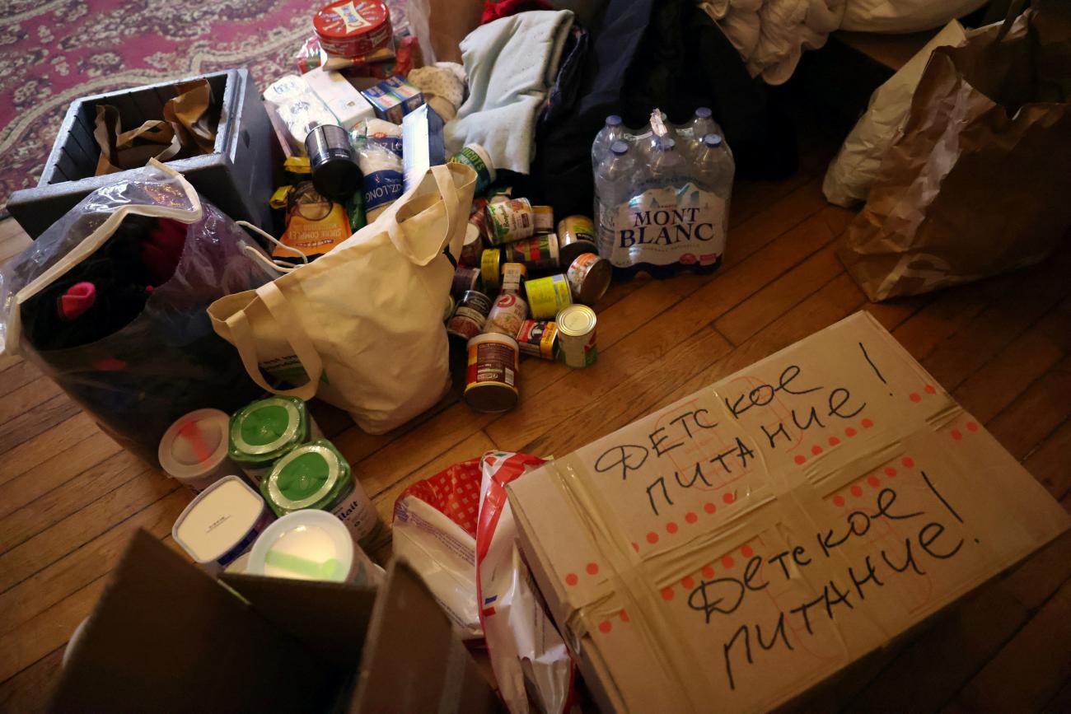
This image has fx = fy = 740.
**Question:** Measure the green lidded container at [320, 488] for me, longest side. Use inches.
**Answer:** 6.7 in

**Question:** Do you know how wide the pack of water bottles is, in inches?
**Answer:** 9.7 in

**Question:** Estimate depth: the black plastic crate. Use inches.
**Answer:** 47.5 in

